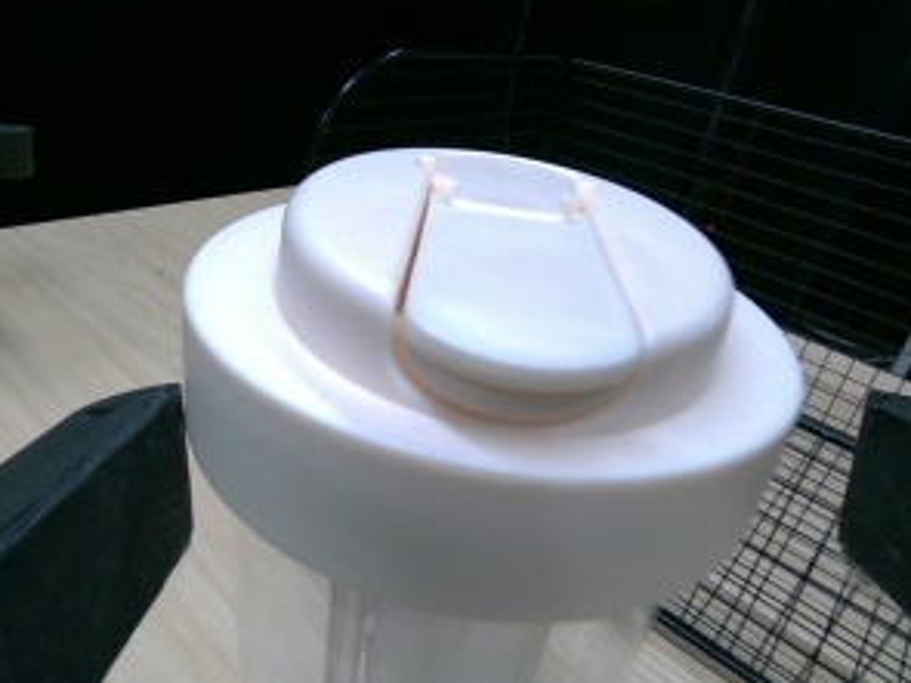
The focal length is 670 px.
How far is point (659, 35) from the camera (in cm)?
149.0
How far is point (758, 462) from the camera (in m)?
0.07
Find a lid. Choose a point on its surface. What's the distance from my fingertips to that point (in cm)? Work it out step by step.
Where the fingertips would meet: at (499, 394), depth ≈ 11.2 cm
Lid: at (495, 384), depth ≈ 6.6 cm
Ahead = object depth - fingertip depth = 6.6 - 11.2 = -4.6 cm
Right of the fingertips ≈ -0.4 cm
Down from the fingertips ≈ -0.4 cm
Straight-line distance = √(ahead² + right² + down²) = √((-4.6)² + (-0.4)² + (-0.4)²) = 4.6 cm
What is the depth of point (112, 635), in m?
0.07
